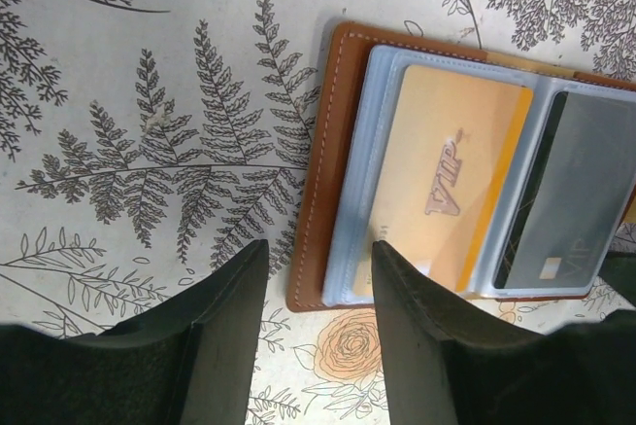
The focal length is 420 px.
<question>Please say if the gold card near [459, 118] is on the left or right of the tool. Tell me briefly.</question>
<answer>Confirmed: right.</answer>
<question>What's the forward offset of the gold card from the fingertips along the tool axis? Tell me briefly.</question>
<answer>I'd say 31mm.</answer>
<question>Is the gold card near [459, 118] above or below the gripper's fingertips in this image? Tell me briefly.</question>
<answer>The gold card near [459, 118] appears above the gripper's fingertips in the image.</answer>
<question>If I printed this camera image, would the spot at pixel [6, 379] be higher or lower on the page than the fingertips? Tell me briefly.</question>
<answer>The spot at pixel [6, 379] is lower in the camera image.</answer>
